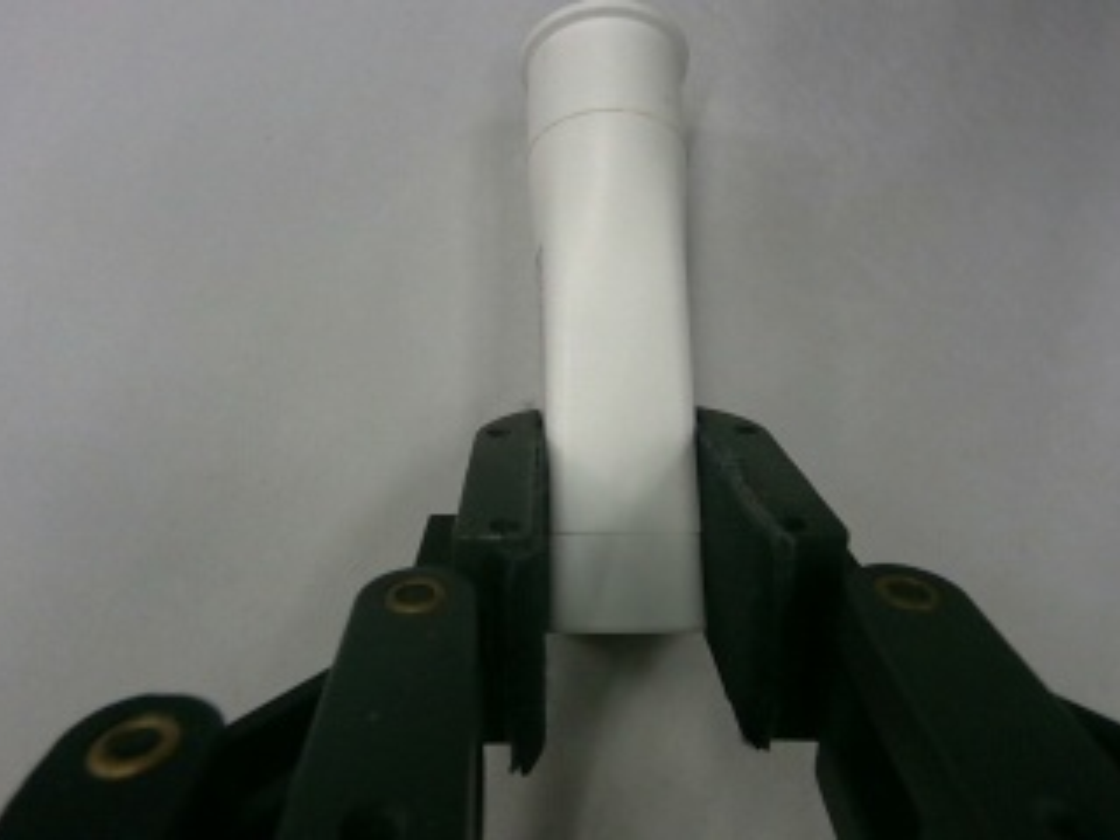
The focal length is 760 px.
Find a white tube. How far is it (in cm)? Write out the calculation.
Pixel: (607, 50)
Edges: (544, 319), (688, 315)
Size in pixels = sqrt((688 - 544)^2 + (319 - 315)^2) = 144 px
Real size ≈ 1.6 cm
Depth = focal length * real size / size in pixels = 760 * 1.6 / 144 = 8.4 cm
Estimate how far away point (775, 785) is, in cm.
10.5
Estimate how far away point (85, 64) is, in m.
0.142
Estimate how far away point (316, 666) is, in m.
0.109
